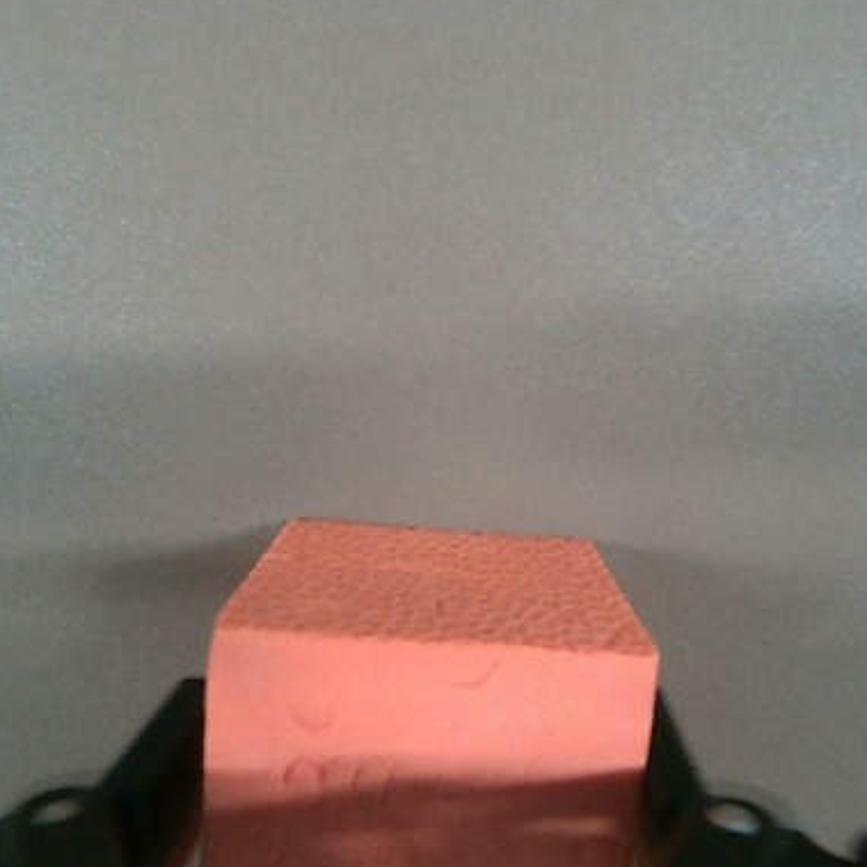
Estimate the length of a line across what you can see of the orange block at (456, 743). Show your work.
Actual size: about 5.8 cm
Endpoints: (206, 736), (647, 749)
Size in pixels = sqrt((647 - 206)^2 + (749 - 736)^2) = 441 px
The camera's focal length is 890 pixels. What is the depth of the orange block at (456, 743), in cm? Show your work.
Distance = focal length * actual size / size in pixels = 890 * 5.8 / 441 = 11.7 cm
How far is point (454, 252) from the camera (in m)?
0.17
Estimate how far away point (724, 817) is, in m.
0.11
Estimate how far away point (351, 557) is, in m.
0.15
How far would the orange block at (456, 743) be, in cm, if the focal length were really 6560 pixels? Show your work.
Distance = focal length * actual size / size in pixels = 6560 * 5.8 / 441 = 86.3 cm
